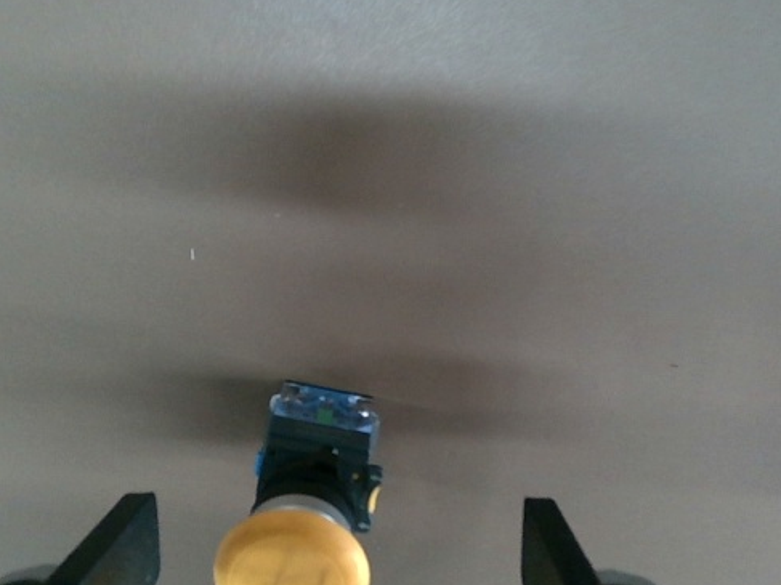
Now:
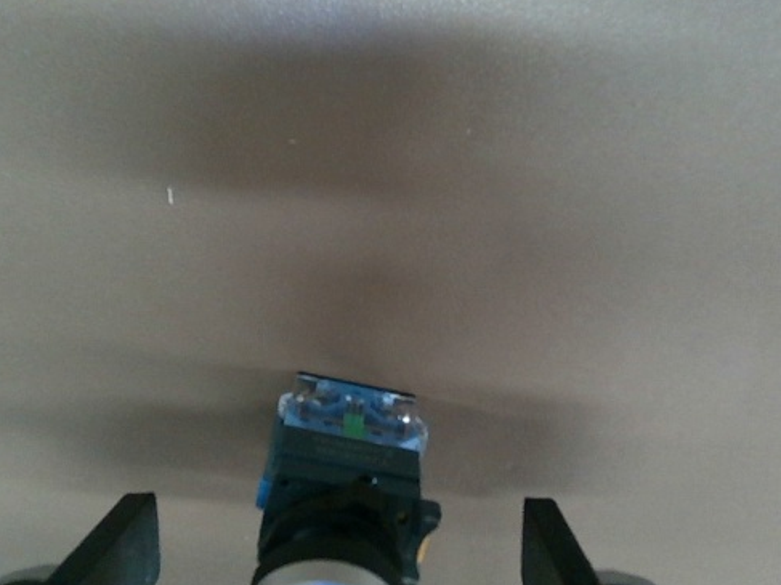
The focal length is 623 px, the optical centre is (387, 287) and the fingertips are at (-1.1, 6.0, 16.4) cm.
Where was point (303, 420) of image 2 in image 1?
[288, 413]
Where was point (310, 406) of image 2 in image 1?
[293, 403]
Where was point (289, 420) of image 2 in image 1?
[277, 412]
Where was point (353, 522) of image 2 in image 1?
[321, 478]
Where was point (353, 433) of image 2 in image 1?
[323, 421]
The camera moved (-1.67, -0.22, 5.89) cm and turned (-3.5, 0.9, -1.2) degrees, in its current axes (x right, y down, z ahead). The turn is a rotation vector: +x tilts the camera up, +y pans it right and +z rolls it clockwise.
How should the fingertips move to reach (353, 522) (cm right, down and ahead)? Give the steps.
Match in image 1: (321, 478)
Lens distortion: small
Without the rotation = (321, 478) rotated by (3.5, -0.9, 1.2) degrees = (309, 436)
Parallax in y = 436 - 522 = -86 px
Pixels from centre = 436 - 287 = 149 px
Depth = (focal length * move down - pixels from centre * move ahead) / parallax = (623 * (-0.22) - 149 * 5.89) / (-86) = (-137.06 - 877.61) / (-86) = -1014.67 / (-86) = 11.8 cm
Right of the camera = (x - centre x) * depth / focal length = (353 - 387) * 11.8 / 623 = -0.6 cm
Down from the camera = (y - centre y) * depth / focal length = (522 - 287) * 11.8 / 623 = 4.5 cm
Offset = (right, down, depth) - fingertips = (-0.6, 4.5, 11.8) - (-1.1, 6.0, 16.4) = (0.5, -1.5, -4.6) cm
Between the fingers? no
